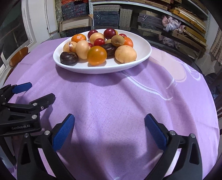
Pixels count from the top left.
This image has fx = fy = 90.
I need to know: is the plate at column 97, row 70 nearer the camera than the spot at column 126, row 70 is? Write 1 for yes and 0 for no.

1

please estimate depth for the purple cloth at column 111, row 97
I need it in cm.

13.4

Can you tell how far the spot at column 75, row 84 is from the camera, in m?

0.148

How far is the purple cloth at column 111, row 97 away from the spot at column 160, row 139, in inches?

3.7

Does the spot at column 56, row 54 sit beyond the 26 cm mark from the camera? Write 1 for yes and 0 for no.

0

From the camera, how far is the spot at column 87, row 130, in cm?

10.3

